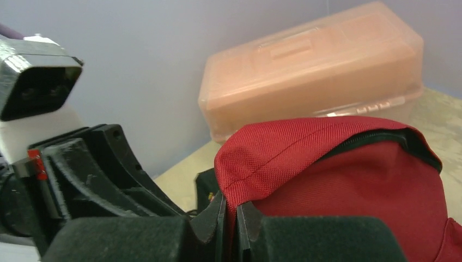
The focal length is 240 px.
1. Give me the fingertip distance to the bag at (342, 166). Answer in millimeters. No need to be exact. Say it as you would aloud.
eighty-six millimetres
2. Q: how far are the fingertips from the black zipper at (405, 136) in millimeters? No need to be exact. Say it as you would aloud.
one hundred forty-seven millimetres
